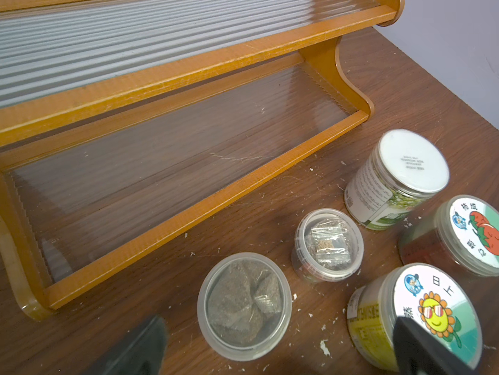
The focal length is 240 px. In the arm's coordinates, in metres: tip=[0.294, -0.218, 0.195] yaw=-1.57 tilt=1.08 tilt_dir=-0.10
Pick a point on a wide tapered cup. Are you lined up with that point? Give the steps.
Wide tapered cup: pixel (245, 304)
Where the gripper would land if lowered straight down: (249, 340)
Error right in the picture ≈ -0.005 m
Error up in the picture ≈ 0.024 m
Picture right, in the arm's axes = (cos(yaw), sin(yaw)) = (cos(-1.57), sin(-1.57)) = (0.001, -1.000)
Picture up, in the arm's axes = (-sin(yaw), cos(yaw)) = (1.000, 0.001)
Move = error right × picture right + error up × picture up = -0.005 × (0.001, -1.000) + 0.024 × (1.000, 0.001) = (0.024, 0.005) m
Goal = tip + move = (0.294, -0.218) + (0.024, 0.005) = (0.318, -0.213) m
Distance to move = √(0.024² + 0.005²) = 0.025 m
Lined up (within 0.02 m)? 0.025 ≥ 0.02, so no
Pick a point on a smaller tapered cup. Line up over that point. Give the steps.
Smaller tapered cup: pixel (326, 246)
Where the gripper would land if lowered straight down: (249, 340)
Error right in the picture ≈ 0.073 m
Error up in the picture ≈ 0.077 m
Picture right, in the arm's axes = (cos(yaw), sin(yaw)) = (cos(-1.57), sin(-1.57)) = (0.001, -1.000)
Picture up, in the arm's axes = (-sin(yaw), cos(yaw)) = (1.000, 0.001)
Move = error right × picture right + error up × picture up = 0.073 × (0.001, -1.000) + 0.077 × (1.000, 0.001) = (0.077, -0.073) m
Goal = tip + move = (0.294, -0.218) + (0.077, -0.073) = (0.371, -0.291) m
Distance to move = √(0.077² + (-0.073)²) = 0.106 m
Already lined up (within 0.02 m)? 0.106 ≥ 0.02, so no
